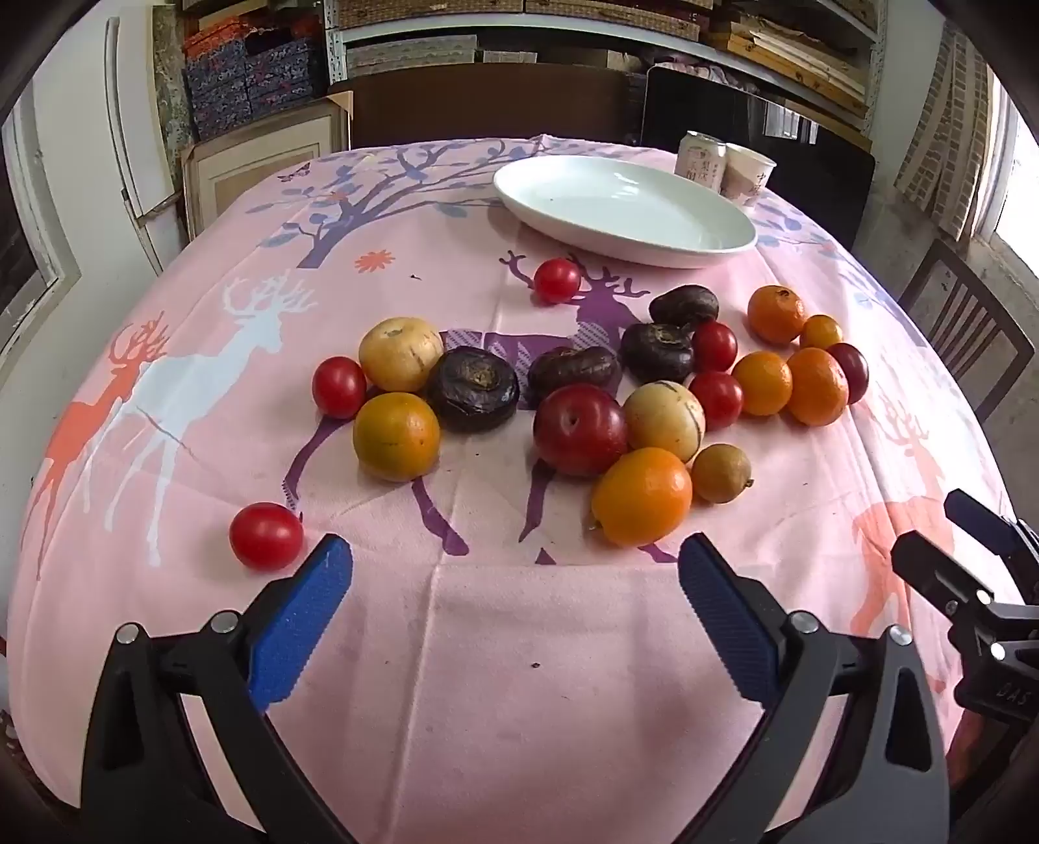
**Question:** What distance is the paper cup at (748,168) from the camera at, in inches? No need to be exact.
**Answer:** 14 in

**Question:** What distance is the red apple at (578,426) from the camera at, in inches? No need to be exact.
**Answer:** 6 in

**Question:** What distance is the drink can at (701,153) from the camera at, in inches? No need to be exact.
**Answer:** 14 in

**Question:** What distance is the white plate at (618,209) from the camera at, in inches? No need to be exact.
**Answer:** 14 in

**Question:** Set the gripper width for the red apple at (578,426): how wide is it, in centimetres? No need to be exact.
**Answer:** 4 cm

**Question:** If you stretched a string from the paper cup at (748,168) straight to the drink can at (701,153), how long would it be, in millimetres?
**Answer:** 67 mm

